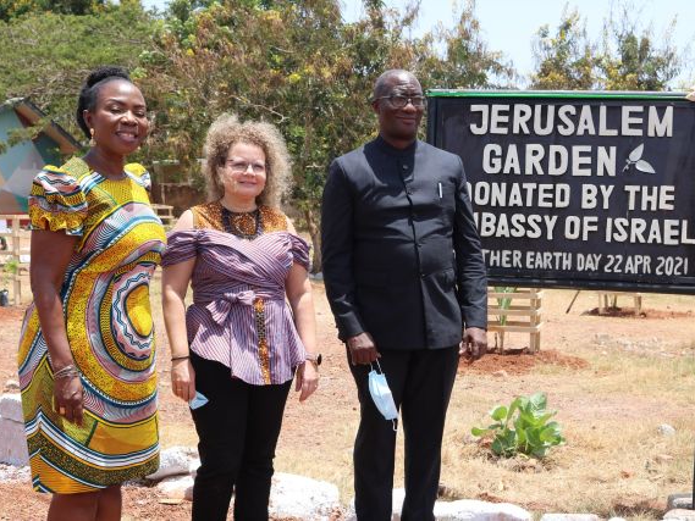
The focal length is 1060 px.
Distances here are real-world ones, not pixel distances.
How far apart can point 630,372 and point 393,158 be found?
20.8 ft

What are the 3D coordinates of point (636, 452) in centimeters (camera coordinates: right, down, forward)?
(185, 123, 679)

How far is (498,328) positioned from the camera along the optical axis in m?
10.6

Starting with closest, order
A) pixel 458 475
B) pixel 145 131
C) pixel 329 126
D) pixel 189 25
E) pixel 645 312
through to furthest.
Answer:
pixel 145 131
pixel 458 475
pixel 645 312
pixel 329 126
pixel 189 25

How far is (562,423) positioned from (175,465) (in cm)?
327

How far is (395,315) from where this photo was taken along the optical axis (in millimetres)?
4012

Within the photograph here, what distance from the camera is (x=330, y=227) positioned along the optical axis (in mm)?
4039

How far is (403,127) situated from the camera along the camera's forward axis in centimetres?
404

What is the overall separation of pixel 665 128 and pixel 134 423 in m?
2.94

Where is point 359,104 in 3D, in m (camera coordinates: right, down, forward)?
(0.20, -2.61, 17.70)

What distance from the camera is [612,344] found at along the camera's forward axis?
38.5ft

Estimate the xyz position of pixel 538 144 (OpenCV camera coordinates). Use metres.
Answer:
(0.92, -0.56, 5.12)

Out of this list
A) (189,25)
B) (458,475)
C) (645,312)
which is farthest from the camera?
(189,25)

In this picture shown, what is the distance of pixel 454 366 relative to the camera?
4.17m

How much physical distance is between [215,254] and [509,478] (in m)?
2.96

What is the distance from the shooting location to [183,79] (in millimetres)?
18851

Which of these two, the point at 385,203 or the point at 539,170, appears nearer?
the point at 385,203

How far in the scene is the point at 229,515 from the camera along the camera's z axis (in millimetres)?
4924

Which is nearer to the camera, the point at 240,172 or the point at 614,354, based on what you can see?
the point at 240,172

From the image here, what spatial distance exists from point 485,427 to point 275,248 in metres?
3.68

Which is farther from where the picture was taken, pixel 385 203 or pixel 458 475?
pixel 458 475

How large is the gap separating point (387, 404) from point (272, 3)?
2132cm

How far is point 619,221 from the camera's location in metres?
5.10
